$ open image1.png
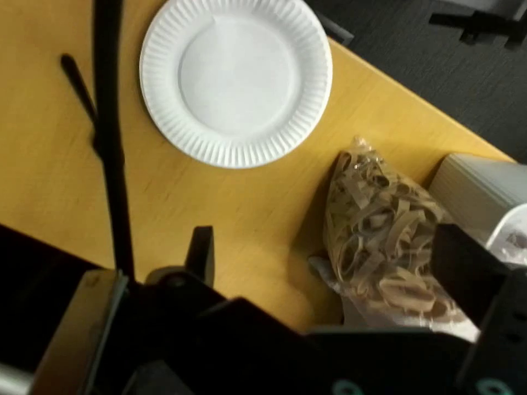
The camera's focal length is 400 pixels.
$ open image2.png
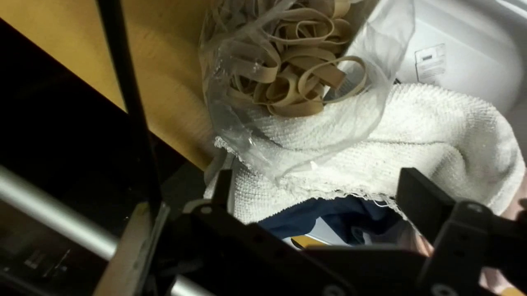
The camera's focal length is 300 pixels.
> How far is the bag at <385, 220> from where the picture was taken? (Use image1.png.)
Maybe 45.4cm.
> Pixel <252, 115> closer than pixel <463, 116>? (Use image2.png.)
yep
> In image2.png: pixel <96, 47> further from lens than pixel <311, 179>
yep
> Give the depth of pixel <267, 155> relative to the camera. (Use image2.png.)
Looks like 30.8cm.
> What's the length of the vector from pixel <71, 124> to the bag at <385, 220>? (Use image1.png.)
~41.0cm
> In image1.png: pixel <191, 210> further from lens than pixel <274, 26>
yep
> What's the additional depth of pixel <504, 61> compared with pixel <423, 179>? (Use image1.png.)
Just about 72.5cm.
